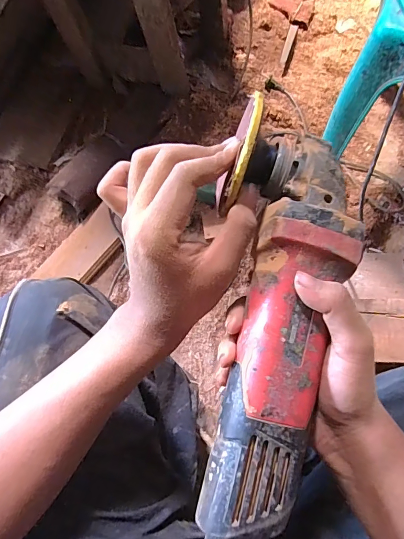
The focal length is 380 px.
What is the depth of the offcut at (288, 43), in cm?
100.5
